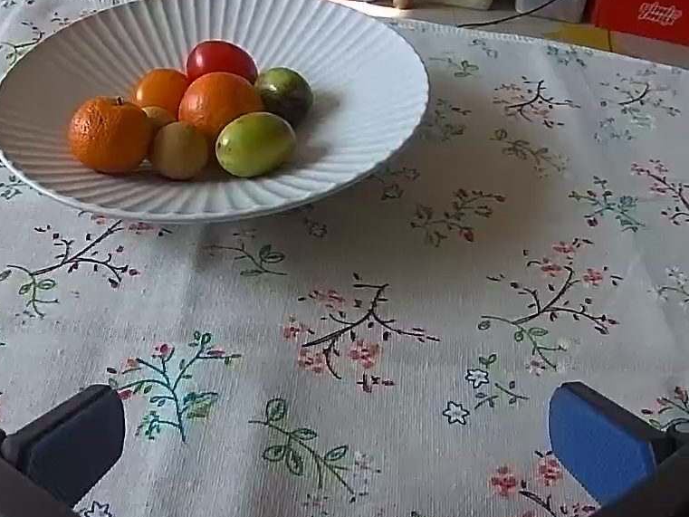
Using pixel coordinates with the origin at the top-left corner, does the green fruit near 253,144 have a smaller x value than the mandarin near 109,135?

no

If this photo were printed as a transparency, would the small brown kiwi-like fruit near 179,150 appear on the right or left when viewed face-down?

right

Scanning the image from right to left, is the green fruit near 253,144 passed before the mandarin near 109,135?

yes

